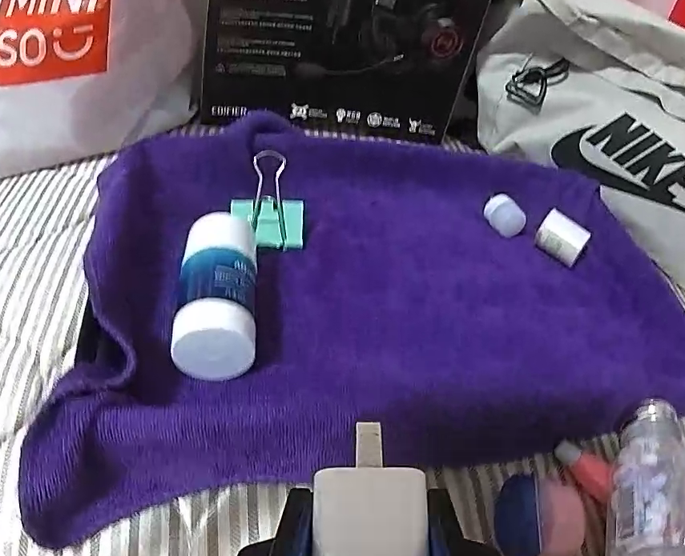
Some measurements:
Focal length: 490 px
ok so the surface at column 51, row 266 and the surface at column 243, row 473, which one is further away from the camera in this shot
surface at column 51, row 266

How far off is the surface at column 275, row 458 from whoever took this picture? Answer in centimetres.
17.3

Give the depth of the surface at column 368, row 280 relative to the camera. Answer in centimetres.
27.0

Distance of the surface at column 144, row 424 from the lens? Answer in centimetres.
15.4

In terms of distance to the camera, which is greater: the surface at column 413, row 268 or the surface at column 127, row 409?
surface at column 413, row 268

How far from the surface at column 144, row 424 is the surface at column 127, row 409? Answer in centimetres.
0.8

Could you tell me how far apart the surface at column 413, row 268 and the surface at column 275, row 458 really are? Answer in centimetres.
14.9

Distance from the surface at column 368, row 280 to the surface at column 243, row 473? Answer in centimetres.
13.1

